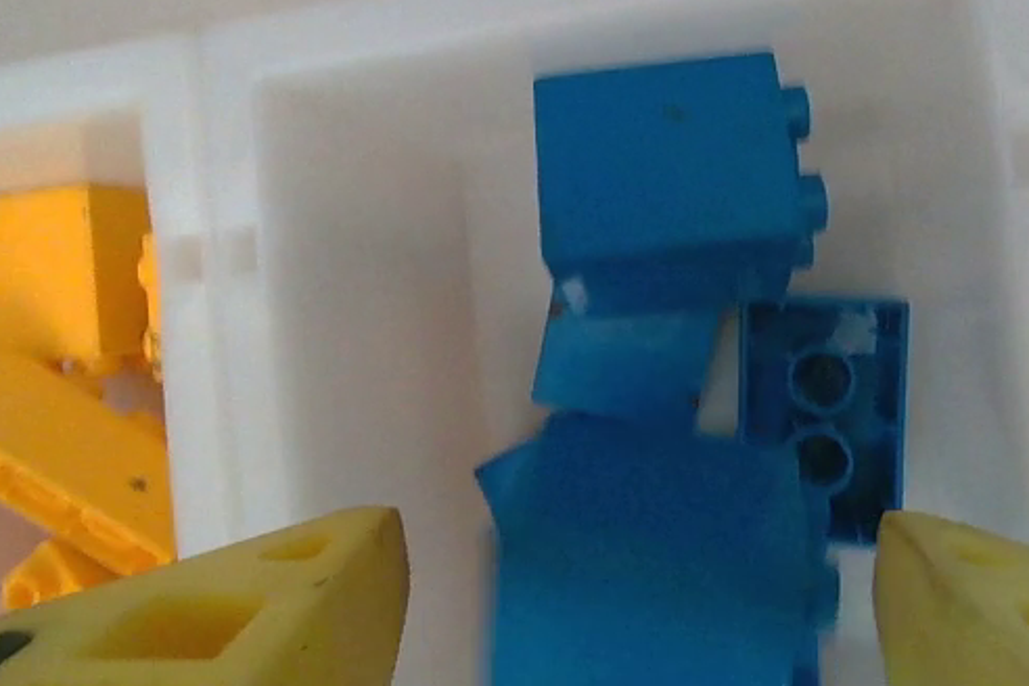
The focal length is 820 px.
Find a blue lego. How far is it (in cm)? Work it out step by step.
Location: (682, 206)
Opposite edges: (541, 202), (809, 173)
Apparent size = √((809 − 541)² + (202 − 173)²) = 270 px
Physical size ≈ 4.0 cm
Distance = focal length × physical size / apparent size = 820 × 4.0 / 270 = 12.1 cm
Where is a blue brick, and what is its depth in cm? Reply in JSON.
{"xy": [668, 582], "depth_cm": 11.6}
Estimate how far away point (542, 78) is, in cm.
12.4
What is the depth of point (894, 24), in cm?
11.8
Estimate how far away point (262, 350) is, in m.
0.12
